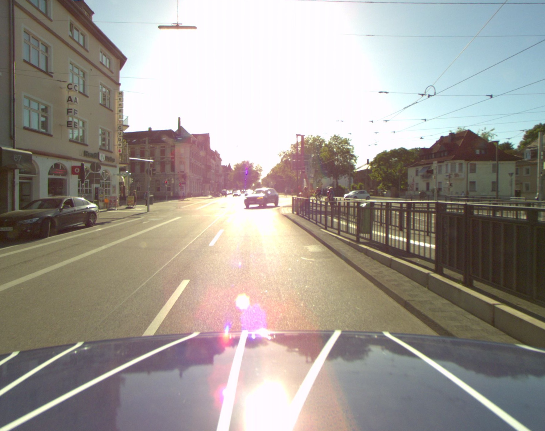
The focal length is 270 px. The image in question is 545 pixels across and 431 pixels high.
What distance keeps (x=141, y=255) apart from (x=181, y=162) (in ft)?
166

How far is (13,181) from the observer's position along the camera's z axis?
1318 cm

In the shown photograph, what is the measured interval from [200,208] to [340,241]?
58.7 ft

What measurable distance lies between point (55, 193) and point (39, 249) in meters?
13.7

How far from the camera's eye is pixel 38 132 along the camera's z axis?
1495 cm

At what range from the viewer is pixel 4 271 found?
18.7ft

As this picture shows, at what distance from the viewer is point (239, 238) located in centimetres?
947

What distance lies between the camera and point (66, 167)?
57.1 feet

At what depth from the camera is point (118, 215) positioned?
691 inches

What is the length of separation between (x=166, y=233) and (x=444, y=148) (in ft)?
200

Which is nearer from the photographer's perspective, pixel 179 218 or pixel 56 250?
pixel 56 250

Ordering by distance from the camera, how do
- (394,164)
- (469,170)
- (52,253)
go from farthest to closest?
(394,164)
(469,170)
(52,253)

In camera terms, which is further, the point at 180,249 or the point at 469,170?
the point at 469,170

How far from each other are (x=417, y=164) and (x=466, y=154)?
10.1 meters

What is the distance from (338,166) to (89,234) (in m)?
76.3

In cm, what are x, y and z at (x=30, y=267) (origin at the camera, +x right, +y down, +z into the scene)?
(-566, 123, 597)

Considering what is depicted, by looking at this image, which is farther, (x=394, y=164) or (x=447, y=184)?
(x=394, y=164)

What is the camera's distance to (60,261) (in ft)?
21.3

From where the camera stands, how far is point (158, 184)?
181 ft

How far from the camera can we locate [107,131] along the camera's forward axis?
893 inches

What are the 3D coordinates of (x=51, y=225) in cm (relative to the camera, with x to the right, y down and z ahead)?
(-815, 39, 937)

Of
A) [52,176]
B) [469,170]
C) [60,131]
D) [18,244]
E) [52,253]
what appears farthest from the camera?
[469,170]

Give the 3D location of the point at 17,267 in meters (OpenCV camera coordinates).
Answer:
(-6.02, 1.23, 5.98)
